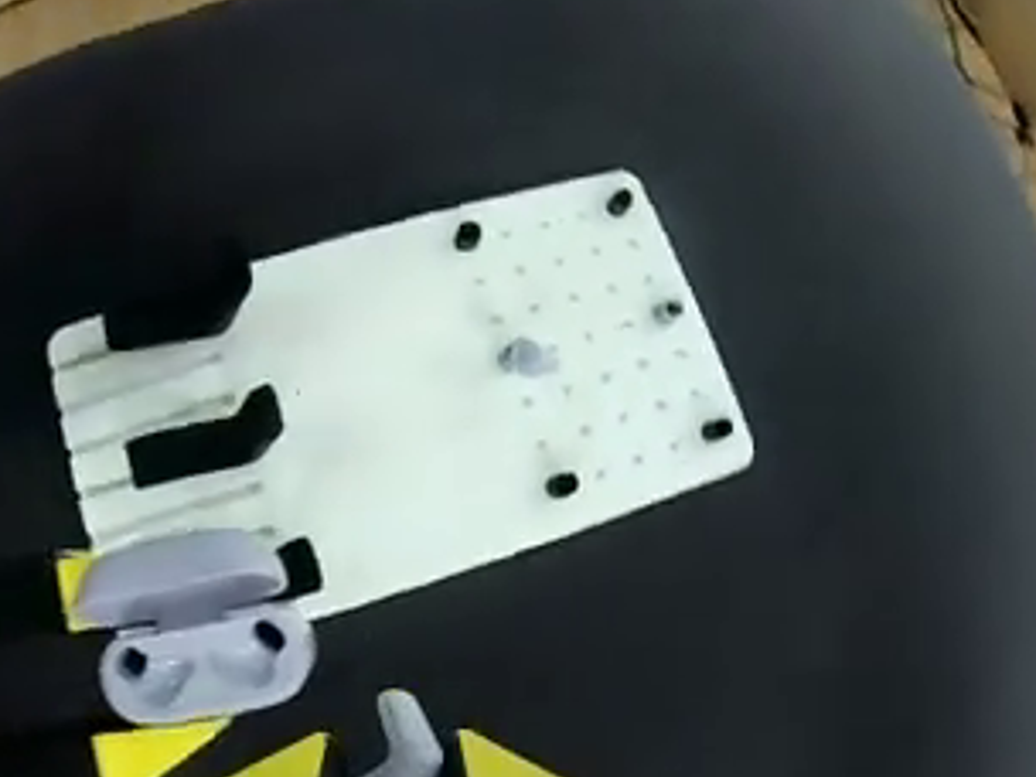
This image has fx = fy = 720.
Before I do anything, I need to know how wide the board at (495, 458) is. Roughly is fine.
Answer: Around 16 cm
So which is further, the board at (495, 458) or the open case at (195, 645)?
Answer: The board
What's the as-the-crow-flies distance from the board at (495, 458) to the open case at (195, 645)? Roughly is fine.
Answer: Around 18 cm
